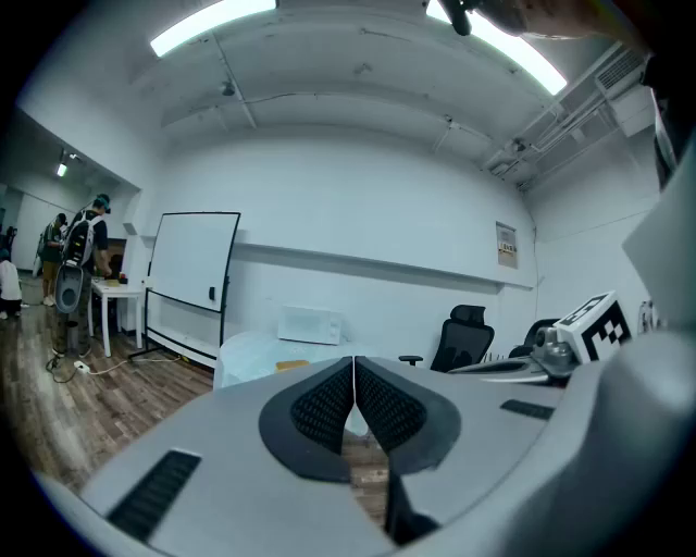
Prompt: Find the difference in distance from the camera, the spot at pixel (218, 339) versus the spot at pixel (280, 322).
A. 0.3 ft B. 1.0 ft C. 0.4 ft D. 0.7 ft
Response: B. 1.0 ft

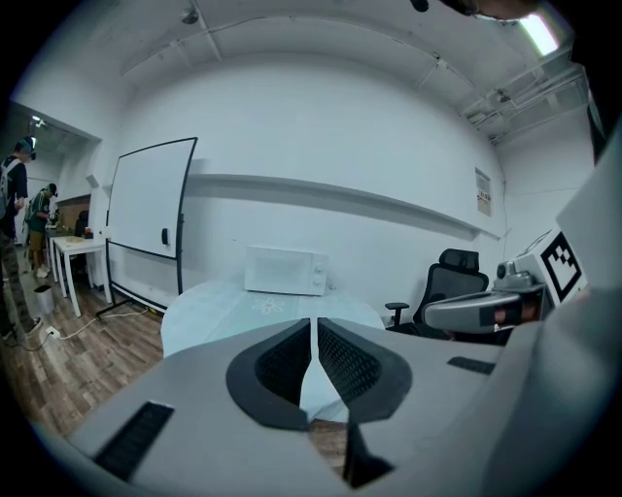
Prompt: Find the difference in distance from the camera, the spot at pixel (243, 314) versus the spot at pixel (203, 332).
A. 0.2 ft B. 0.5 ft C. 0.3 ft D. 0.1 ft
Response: B. 0.5 ft

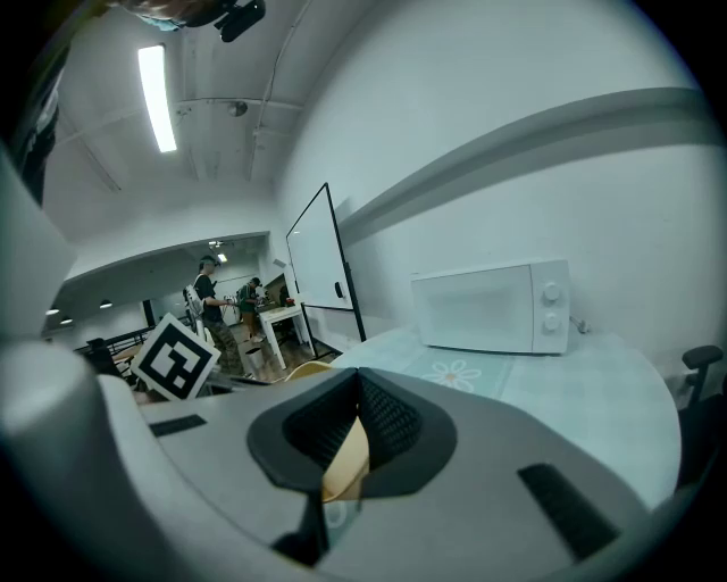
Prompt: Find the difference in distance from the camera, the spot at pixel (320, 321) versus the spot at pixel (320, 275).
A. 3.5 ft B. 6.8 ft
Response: A. 3.5 ft

